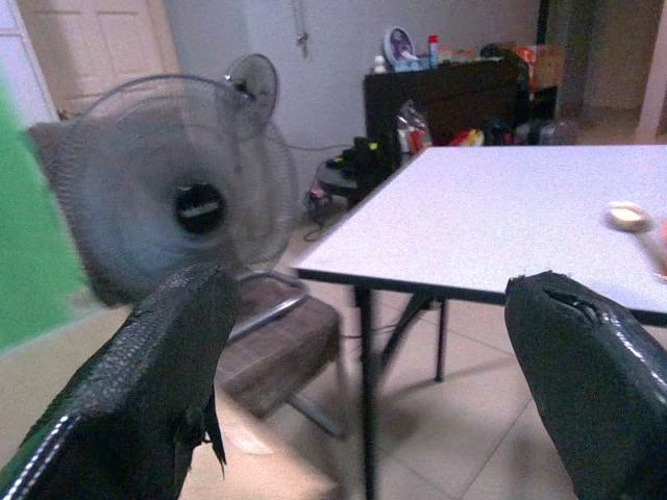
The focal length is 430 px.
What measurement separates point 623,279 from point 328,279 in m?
0.29

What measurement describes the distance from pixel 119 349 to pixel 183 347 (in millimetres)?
10

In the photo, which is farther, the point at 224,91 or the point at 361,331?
the point at 224,91

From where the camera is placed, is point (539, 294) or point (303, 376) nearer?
point (539, 294)

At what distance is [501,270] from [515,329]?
37.0cm

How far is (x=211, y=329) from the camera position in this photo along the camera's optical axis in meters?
0.08

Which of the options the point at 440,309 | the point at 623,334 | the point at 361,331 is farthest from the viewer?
the point at 440,309

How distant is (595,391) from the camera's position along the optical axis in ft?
0.22

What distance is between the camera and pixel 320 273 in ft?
1.60

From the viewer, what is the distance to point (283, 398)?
86.1cm

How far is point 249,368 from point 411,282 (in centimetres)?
46.4

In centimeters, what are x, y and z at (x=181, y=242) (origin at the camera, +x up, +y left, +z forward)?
(1.6, 26.6, 74.1)

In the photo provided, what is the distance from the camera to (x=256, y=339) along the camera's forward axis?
86.4 centimetres

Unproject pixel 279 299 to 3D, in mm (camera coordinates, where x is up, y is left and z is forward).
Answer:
(-108, 126, 964)

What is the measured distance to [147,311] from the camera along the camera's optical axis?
7.3 centimetres

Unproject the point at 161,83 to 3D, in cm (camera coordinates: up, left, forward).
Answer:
(28.5, 29.7, 72.6)

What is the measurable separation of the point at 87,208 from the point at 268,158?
321 mm

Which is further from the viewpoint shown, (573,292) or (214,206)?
(214,206)

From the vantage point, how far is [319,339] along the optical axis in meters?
0.89

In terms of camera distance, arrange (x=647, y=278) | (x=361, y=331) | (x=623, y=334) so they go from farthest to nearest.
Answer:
(x=361, y=331) → (x=647, y=278) → (x=623, y=334)

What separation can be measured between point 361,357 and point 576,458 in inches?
21.57

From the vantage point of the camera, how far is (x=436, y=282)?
0.43 m

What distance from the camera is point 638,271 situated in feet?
1.37
